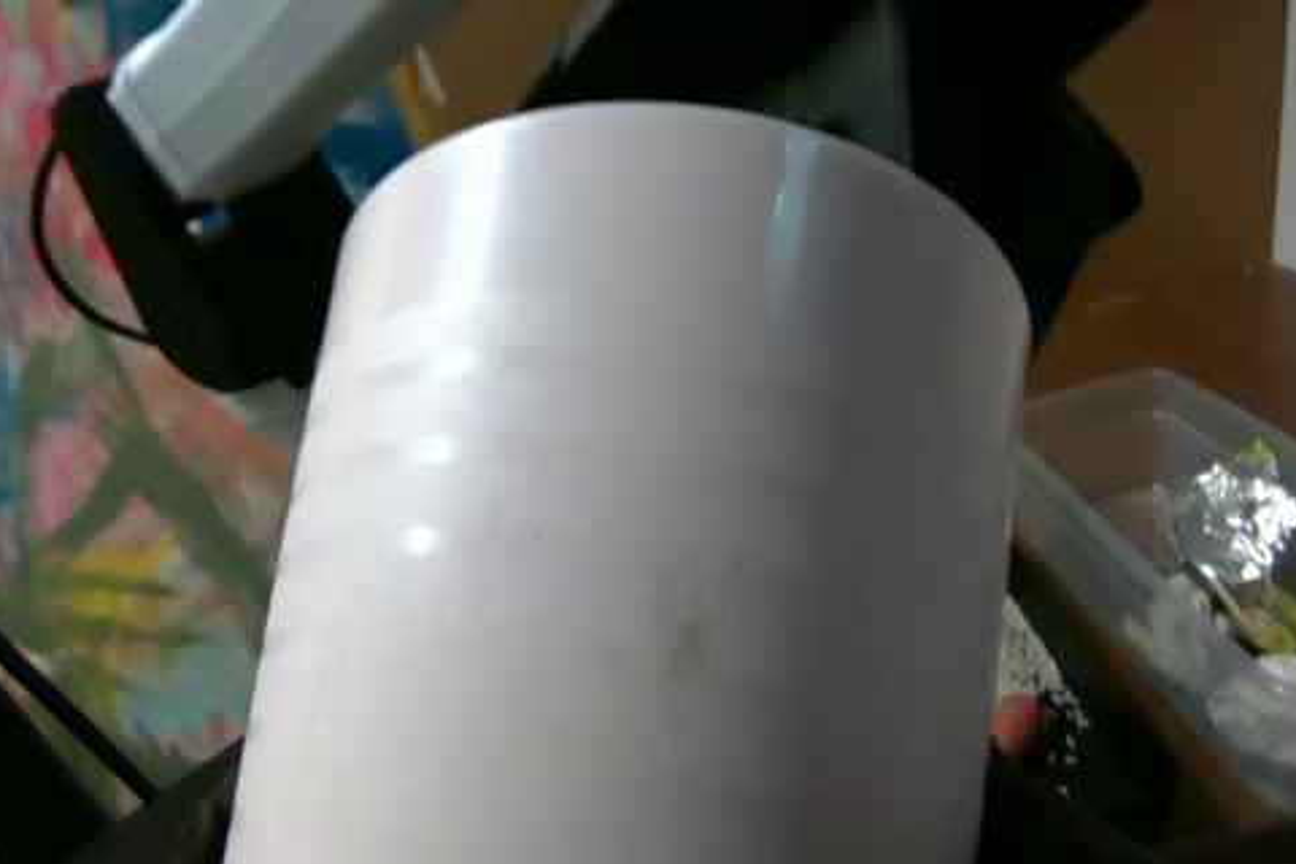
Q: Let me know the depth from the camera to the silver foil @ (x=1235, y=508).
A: 53.6 cm.
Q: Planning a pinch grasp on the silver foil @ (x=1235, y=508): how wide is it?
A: 7.3 cm.
